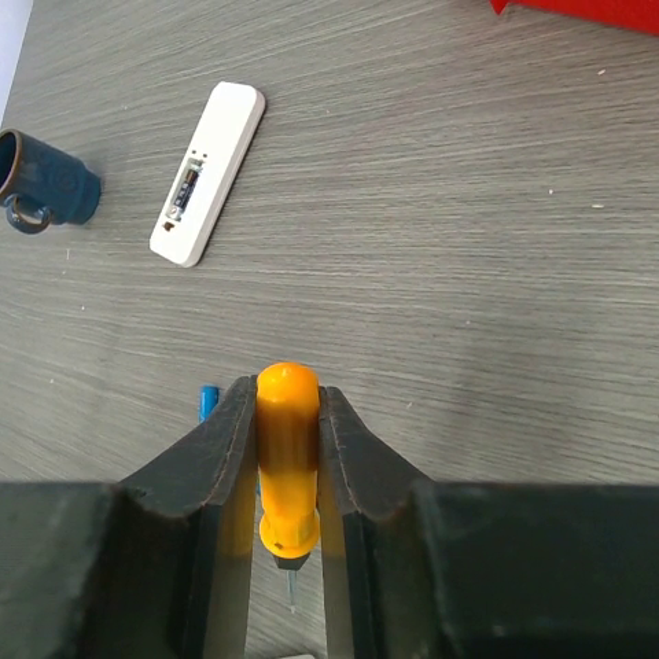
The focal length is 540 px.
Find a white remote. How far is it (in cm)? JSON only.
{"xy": [234, 110], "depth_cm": 36.6}
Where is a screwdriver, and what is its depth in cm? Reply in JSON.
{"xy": [288, 401], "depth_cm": 12.6}
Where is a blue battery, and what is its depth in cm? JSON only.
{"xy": [206, 390], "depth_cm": 34.5}
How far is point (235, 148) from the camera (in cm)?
36.3
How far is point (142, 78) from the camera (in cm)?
47.8
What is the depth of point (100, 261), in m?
0.463
